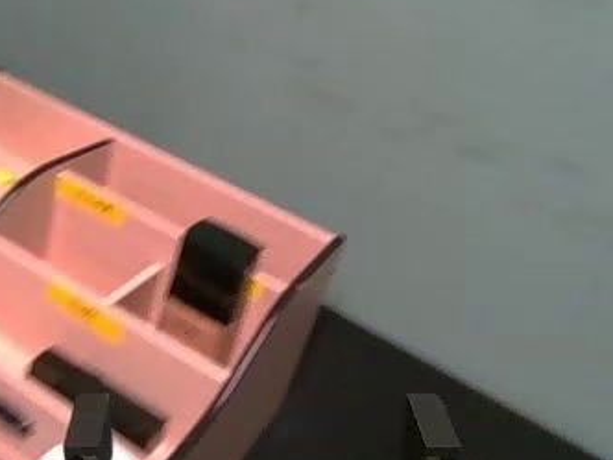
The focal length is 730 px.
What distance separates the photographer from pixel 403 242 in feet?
1.914

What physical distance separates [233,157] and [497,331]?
0.830ft

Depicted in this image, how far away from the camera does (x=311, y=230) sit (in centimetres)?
43.1

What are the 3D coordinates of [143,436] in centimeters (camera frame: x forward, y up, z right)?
(35.4, -10.1, -8.0)

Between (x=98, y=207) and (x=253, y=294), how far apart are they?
10.7 centimetres

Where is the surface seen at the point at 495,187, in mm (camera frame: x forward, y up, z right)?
(538, 31, 134)

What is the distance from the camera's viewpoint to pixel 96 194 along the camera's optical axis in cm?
41.5

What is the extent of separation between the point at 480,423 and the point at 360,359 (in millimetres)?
95

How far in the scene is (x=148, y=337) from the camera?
354mm

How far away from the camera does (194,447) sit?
319 millimetres

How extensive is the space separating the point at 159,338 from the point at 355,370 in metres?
0.228

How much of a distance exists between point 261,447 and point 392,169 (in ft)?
0.759

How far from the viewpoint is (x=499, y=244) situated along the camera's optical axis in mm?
552

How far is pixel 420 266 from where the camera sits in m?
0.584

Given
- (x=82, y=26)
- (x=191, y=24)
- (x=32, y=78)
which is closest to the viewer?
(x=191, y=24)

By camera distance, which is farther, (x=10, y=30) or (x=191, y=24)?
(x=10, y=30)

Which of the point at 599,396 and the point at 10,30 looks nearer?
the point at 599,396

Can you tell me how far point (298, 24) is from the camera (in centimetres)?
55.7

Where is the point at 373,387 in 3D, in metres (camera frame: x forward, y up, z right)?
(0.541, -0.113, 0.047)

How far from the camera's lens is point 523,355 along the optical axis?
0.573 m

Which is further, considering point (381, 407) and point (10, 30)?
point (10, 30)

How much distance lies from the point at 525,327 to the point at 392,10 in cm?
25.4

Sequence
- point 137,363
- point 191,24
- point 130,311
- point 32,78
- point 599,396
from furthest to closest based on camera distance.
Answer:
point 32,78
point 191,24
point 599,396
point 130,311
point 137,363
